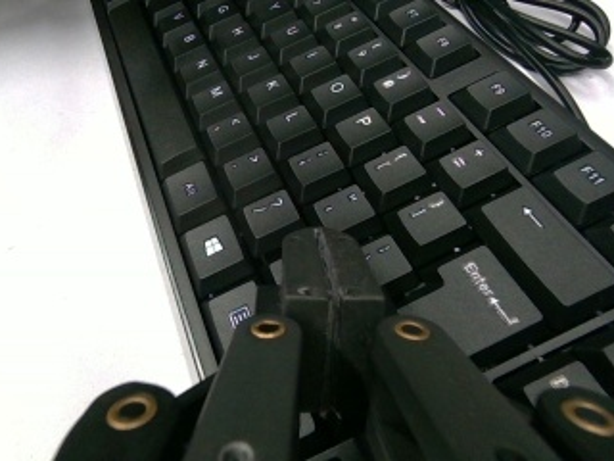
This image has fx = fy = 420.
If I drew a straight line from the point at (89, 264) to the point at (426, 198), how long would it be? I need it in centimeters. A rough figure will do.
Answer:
approx. 12 cm
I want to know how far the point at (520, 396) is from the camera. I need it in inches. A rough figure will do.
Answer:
approx. 4 in
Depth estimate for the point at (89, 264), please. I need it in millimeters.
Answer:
approx. 144 mm
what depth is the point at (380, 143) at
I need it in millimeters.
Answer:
approx. 132 mm
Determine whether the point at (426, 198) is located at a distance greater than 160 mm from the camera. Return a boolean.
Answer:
false
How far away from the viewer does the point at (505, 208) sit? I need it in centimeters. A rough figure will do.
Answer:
approx. 11 cm
